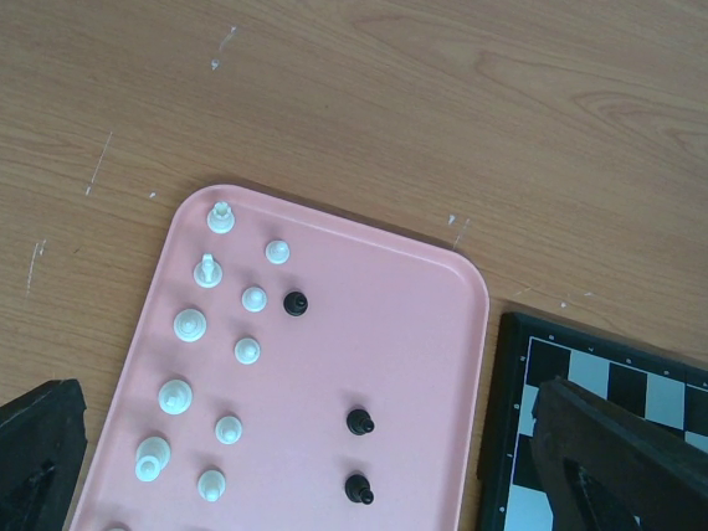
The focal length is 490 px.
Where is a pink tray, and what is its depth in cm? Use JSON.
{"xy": [386, 341], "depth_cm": 32.4}
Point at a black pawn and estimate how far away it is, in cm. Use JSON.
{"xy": [358, 488], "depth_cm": 29.2}
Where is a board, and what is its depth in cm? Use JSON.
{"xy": [665, 391], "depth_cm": 34.3}
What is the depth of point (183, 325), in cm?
29.5
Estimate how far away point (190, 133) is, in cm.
33.2
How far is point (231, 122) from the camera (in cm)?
34.0
